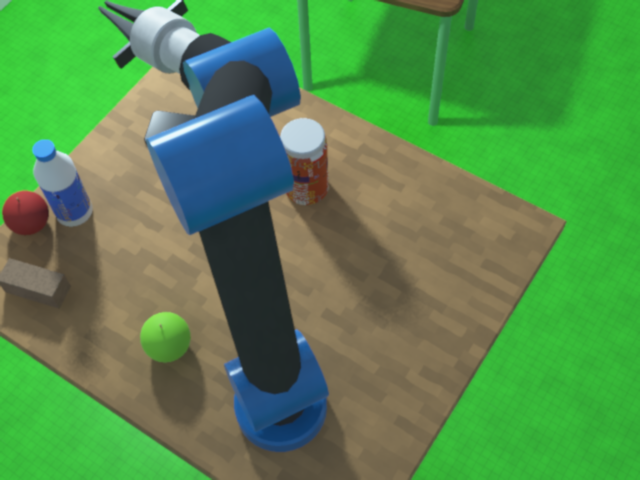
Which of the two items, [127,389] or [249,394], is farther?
[127,389]

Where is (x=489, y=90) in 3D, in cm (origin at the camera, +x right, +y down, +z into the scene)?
(49.2, -43.4, 265.6)

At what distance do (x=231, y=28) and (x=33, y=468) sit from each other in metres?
1.416

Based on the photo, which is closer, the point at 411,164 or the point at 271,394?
the point at 271,394

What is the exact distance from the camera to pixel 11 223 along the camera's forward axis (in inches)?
54.11

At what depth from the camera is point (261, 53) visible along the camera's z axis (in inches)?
39.81

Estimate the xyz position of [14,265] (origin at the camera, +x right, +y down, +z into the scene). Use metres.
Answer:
(-0.449, 0.038, 1.346)

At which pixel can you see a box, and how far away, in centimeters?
(34, 283), 133.0 centimeters

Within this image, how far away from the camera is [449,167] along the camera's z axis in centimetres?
145.9

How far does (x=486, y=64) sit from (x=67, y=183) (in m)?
1.675

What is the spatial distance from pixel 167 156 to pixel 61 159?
58.7cm

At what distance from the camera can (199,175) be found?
786 mm

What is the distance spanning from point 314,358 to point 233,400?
7.50 inches

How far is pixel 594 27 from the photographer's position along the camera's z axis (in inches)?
108.90

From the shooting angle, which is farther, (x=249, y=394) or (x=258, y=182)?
(x=249, y=394)

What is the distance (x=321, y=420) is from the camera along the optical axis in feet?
4.018

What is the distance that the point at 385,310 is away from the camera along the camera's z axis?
1.336m

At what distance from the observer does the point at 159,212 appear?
1.432 meters
